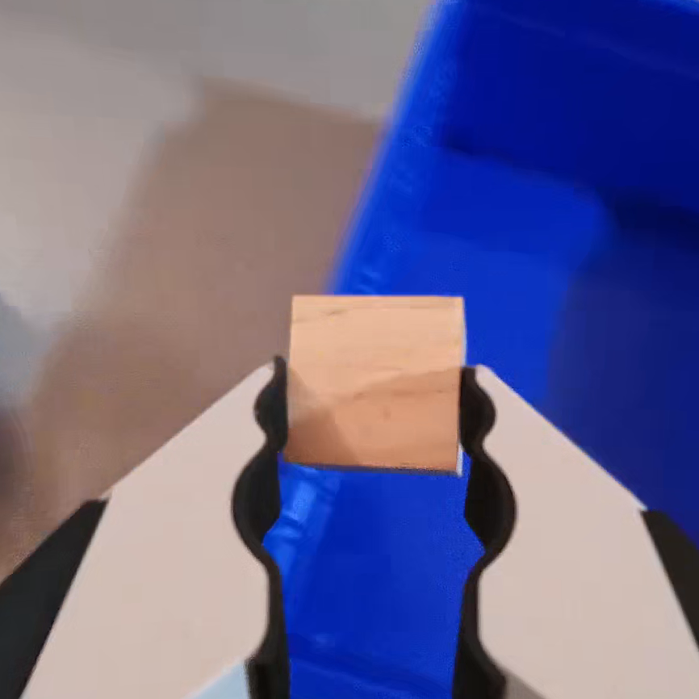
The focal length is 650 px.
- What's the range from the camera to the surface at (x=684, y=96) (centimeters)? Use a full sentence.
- The surface at (x=684, y=96) lies at roughly 29.4 cm from the camera.
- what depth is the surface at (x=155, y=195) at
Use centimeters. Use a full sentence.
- Relative to the camera, the surface at (x=155, y=195) sits at a depth of 34.4 cm.
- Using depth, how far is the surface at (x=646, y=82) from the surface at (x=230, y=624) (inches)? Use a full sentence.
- distance from the surface at (x=646, y=82) to the surface at (x=230, y=624) is roughly 11.9 in
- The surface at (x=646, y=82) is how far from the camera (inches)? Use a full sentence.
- The estimated depth of the surface at (x=646, y=82) from the camera is 11.6 in.
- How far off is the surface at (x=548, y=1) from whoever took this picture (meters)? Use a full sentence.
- In this image, the depth of the surface at (x=548, y=1) is roughly 0.278 m.
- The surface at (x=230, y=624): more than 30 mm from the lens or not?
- yep
